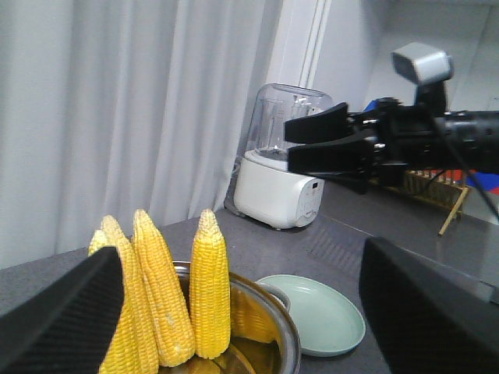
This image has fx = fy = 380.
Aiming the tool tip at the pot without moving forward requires 0.033 m right and 0.285 m down.
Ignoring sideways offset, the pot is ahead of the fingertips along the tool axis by 0.245 m.
